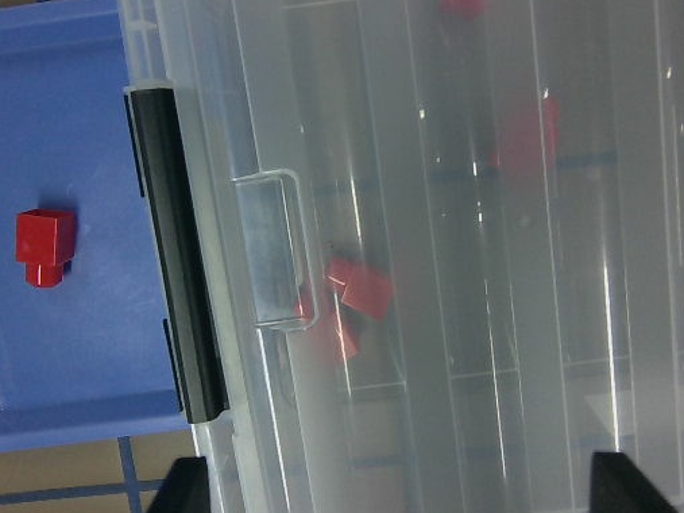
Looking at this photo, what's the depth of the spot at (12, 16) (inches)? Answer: 17.6in.
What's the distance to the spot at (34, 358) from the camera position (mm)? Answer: 519mm.
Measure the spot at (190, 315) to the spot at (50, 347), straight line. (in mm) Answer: 250mm.
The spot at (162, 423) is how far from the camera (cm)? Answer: 50.8cm.
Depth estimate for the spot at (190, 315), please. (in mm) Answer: 329mm.
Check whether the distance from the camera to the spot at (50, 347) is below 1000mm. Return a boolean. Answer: True
